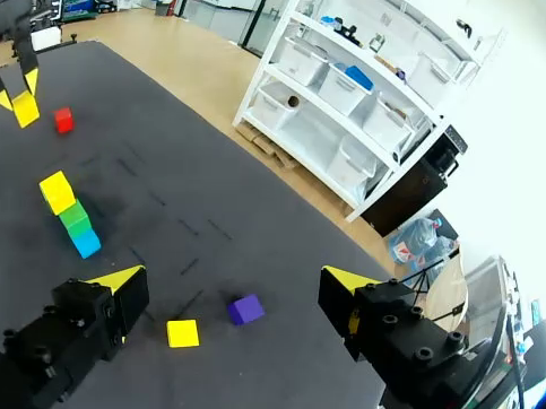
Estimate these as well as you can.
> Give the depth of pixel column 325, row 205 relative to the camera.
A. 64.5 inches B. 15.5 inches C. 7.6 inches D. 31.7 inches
A
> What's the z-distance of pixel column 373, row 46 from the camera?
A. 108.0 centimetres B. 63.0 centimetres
A
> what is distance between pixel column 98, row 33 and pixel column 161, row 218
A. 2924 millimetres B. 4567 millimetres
A
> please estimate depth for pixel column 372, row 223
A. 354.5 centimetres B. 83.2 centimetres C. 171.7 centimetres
C
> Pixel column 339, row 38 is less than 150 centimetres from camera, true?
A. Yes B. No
A
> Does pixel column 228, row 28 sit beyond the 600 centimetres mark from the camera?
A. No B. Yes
A
